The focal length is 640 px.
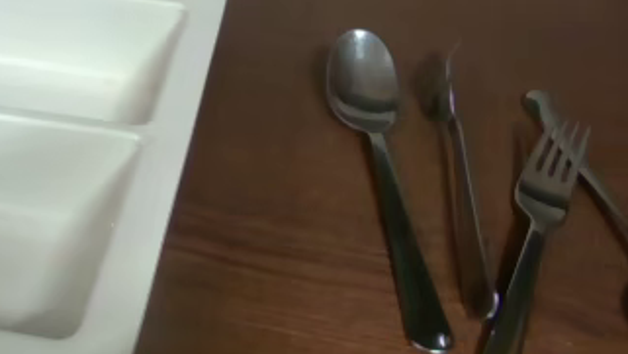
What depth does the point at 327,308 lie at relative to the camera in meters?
0.270

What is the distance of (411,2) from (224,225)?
24.8cm

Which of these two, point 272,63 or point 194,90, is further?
point 272,63

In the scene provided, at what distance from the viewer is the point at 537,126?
0.383 meters

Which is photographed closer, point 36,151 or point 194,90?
point 36,151

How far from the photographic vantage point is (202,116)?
13.30 inches

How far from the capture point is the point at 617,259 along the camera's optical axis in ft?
1.055

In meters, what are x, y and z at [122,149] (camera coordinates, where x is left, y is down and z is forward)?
(0.078, -0.011, 0.250)

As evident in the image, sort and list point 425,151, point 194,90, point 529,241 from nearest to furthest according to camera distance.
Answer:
point 194,90, point 529,241, point 425,151

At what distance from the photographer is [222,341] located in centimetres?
25.0

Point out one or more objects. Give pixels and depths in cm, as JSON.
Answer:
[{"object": "knife", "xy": [460, 180], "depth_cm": 33.8}, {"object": "spoon", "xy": [382, 180], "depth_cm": 32.5}, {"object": "fork", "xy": [523, 278], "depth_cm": 29.8}]

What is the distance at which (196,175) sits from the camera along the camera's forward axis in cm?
30.8

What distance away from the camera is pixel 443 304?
28.3 cm

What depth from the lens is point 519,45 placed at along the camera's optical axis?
440 mm

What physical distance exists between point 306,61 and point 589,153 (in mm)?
166

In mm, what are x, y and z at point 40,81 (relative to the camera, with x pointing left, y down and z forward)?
(151, -53, 331)

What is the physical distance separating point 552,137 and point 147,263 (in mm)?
257

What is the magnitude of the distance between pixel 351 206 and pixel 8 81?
0.196 m
